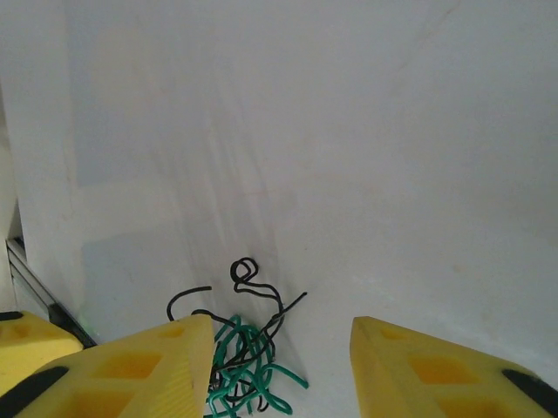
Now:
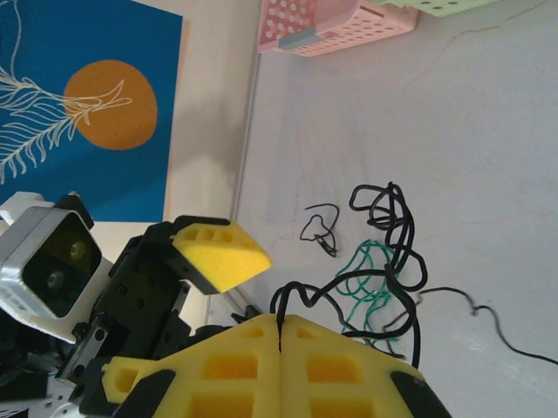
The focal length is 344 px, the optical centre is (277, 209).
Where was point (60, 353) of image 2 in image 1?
out of view
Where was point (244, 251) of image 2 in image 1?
moved
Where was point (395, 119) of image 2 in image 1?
[145, 32]
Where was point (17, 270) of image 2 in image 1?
moved
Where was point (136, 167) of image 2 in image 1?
out of view
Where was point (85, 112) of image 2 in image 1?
out of view
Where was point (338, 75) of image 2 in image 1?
out of view
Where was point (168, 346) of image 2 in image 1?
moved
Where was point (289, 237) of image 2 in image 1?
[70, 215]
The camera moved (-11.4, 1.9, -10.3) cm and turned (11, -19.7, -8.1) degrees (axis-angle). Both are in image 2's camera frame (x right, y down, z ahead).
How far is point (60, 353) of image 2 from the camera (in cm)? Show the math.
Match in image 1: out of view, so can't triangulate
Depth ~ 21.4 cm
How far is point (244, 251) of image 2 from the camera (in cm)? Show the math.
Match in image 1: it moved, so can't triangulate
Depth ~ 20.9 cm
